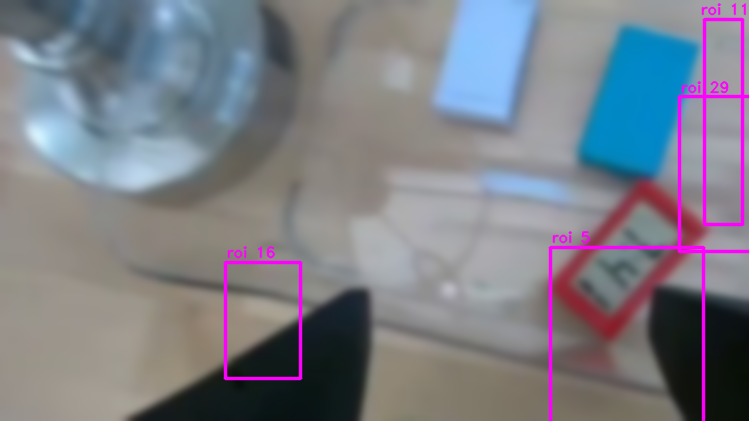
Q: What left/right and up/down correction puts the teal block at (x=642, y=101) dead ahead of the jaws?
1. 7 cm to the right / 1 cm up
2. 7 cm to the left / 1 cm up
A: 1. 7 cm to the right / 1 cm up
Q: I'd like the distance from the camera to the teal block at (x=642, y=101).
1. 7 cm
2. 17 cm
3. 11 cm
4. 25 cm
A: 4. 25 cm
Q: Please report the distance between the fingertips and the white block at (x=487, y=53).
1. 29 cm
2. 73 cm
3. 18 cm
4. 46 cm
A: 3. 18 cm
